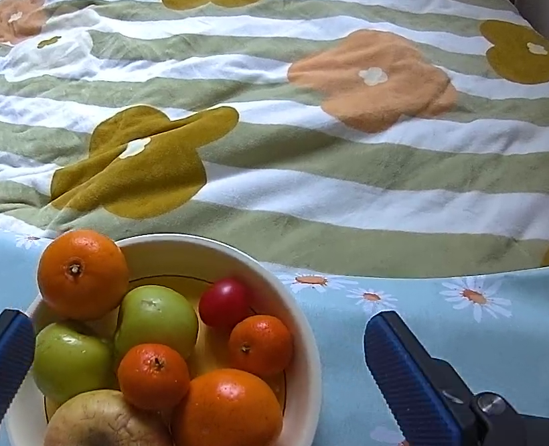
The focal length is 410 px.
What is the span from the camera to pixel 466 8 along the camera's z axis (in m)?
0.797

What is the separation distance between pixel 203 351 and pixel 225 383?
0.061m

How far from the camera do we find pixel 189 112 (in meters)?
0.646

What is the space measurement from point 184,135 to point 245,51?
0.246m

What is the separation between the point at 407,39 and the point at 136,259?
682mm

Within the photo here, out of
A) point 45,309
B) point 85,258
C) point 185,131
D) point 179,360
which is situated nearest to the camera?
point 179,360

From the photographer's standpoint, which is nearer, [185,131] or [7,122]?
[185,131]

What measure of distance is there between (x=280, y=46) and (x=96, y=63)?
0.375 m

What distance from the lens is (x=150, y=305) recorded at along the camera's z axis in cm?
22.3

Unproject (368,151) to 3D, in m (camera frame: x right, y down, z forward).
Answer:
(0.138, -0.101, 0.581)

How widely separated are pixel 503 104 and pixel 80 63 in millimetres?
821

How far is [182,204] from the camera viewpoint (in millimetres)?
535

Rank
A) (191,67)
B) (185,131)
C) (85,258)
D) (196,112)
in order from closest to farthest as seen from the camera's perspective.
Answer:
(85,258)
(185,131)
(196,112)
(191,67)

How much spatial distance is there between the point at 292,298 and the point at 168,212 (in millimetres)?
326

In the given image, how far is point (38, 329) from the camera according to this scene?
239 mm

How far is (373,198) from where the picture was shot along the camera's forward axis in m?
0.551

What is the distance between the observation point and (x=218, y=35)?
2.439 ft

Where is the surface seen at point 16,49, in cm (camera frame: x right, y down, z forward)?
(-62.1, -43.2, 80.0)

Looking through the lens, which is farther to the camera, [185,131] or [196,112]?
[196,112]

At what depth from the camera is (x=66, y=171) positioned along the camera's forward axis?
1.952 feet

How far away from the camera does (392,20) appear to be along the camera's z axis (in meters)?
0.760

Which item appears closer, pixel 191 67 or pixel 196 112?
pixel 196 112

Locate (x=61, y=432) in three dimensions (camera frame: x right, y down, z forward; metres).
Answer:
(-0.102, 0.109, 0.168)
